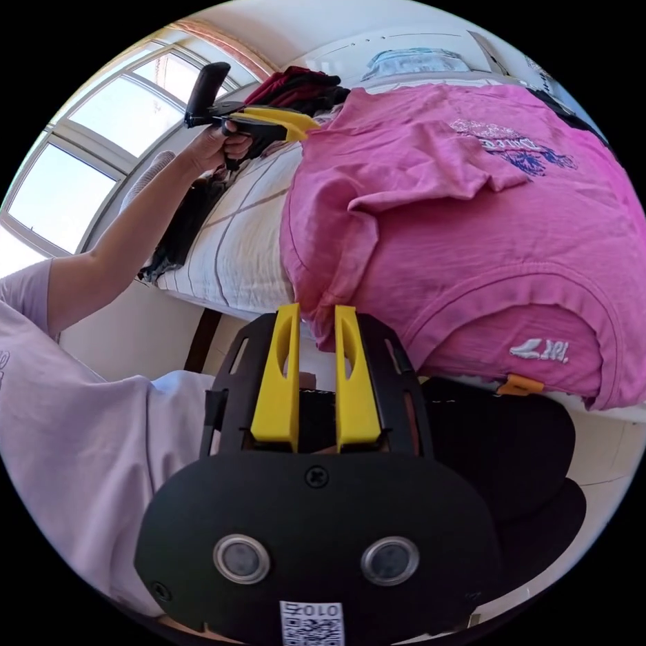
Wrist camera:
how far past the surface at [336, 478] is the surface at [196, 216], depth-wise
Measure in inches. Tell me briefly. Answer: About 16.0 inches further away.
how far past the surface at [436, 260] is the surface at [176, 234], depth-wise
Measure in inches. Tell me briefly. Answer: About 12.3 inches further away.
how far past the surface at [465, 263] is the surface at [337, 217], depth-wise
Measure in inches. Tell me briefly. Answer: About 1.8 inches further away.
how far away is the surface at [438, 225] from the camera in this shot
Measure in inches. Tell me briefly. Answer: The depth is 4.4 inches.
